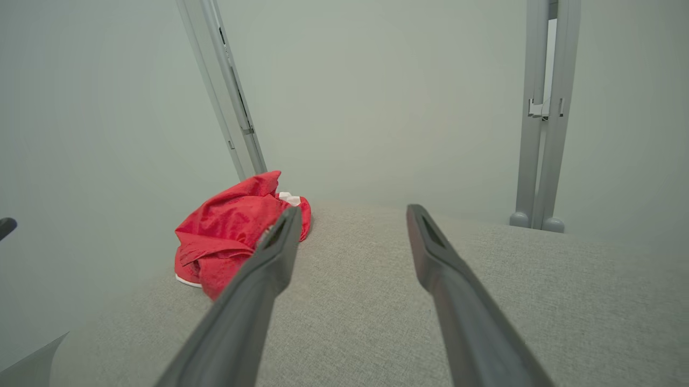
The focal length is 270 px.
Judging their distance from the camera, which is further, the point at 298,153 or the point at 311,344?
the point at 298,153

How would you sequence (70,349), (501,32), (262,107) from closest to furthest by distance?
1. (70,349)
2. (501,32)
3. (262,107)

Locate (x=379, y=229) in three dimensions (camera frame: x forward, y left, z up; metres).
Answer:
(0.431, -0.057, -0.060)

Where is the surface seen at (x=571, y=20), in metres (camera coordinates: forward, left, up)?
(0.449, -0.399, 0.305)

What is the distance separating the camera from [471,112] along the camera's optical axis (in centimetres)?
61.3

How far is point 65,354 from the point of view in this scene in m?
0.331

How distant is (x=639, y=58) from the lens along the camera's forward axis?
414 mm

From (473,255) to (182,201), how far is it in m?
0.994

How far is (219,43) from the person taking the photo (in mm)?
1008

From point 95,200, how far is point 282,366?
2.897 feet

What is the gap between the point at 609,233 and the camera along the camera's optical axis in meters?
0.533

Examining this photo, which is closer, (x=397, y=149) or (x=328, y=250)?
(x=328, y=250)

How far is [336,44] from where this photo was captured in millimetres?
748

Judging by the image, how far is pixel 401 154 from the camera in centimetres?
76.7

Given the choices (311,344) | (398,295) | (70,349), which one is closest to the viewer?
(311,344)

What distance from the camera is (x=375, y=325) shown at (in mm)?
262

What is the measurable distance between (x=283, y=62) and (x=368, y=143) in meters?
0.408

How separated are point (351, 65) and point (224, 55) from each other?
59.6cm

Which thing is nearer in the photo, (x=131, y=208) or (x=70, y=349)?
(x=70, y=349)

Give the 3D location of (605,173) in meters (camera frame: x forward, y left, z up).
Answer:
(0.502, -0.507, 0.037)

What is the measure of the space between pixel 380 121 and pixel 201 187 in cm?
72.9

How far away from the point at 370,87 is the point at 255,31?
1.617ft

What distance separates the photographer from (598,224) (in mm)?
540
